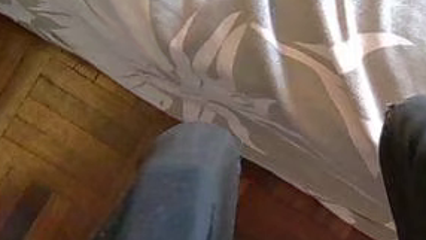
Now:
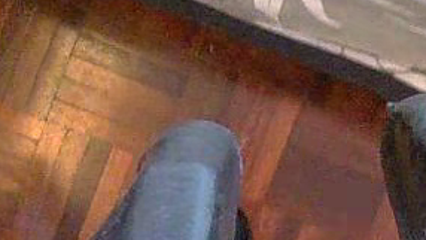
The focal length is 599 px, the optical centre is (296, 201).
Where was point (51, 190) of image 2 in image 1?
out of view
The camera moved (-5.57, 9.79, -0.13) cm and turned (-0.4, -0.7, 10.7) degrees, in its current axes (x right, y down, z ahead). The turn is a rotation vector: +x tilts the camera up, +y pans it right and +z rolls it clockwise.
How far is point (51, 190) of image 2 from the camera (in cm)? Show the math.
Same point in image 1: out of view, so can't triangulate
Estimated depth ≈ 66.8 cm
